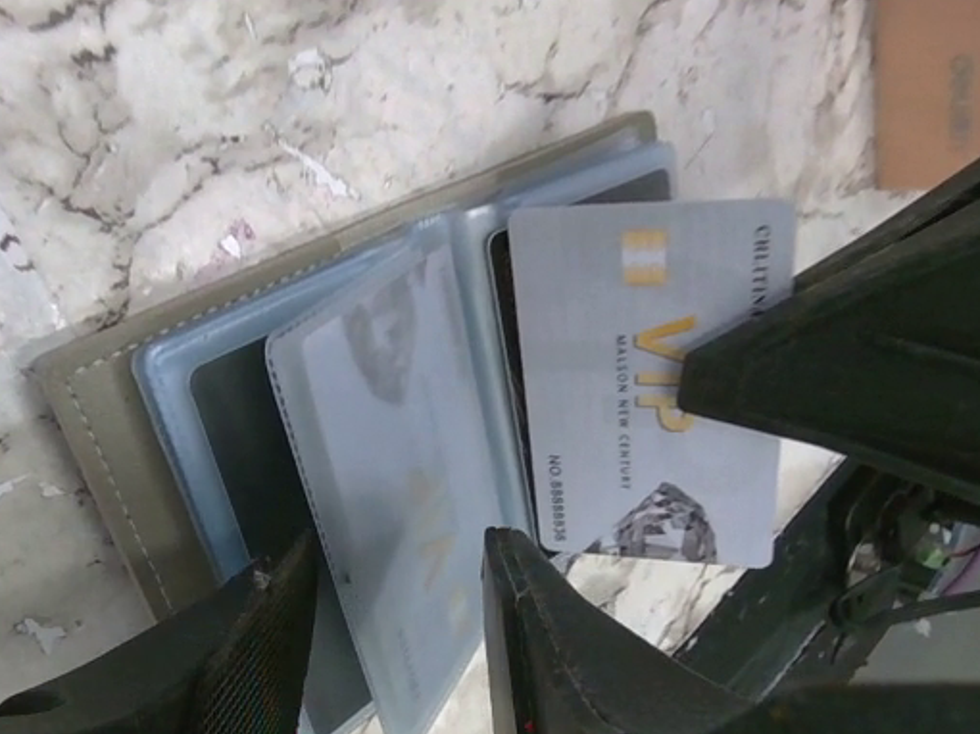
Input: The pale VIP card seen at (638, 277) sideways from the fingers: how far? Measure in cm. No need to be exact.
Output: 5 cm to the right, more or less.
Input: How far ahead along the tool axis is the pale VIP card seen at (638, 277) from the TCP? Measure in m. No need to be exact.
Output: Approximately 0.05 m.
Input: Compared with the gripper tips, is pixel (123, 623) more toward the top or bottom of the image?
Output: Pixel (123, 623) is closer to the bottom edge than the gripper tips.
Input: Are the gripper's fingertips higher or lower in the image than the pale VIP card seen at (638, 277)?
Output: In the image, the gripper's fingertips appear lower than the pale VIP card seen at (638, 277).
